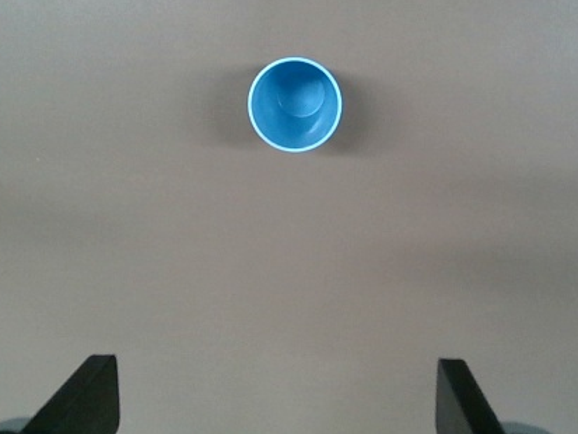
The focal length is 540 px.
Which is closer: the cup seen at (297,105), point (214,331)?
Looks like the cup seen at (297,105).
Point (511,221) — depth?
Approximately 0.573 m.
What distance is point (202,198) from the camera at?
Close to 0.589 m.
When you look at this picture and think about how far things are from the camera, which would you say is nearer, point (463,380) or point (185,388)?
It's point (463,380).
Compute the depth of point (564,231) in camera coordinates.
0.572 m from the camera.
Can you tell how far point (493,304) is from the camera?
Its depth is about 0.605 m.
